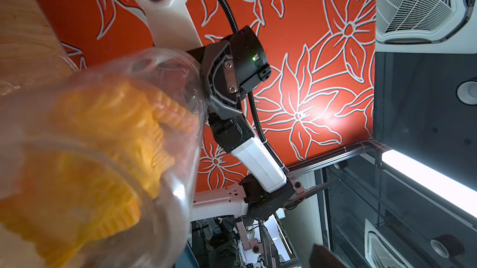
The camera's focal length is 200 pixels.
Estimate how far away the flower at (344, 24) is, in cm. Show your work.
Real size ~ 16.3 cm
Edges: (327, 23), (375, 27)
Apparent size = sqrt((375 - 327)**2 + (27 - 23)**2) = 48 px
Depth = focal length * real size / apparent size = 200 * 16.3 / 48 = 67.9 cm
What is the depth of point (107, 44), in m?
0.61
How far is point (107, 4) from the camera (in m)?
0.57
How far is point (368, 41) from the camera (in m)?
0.66
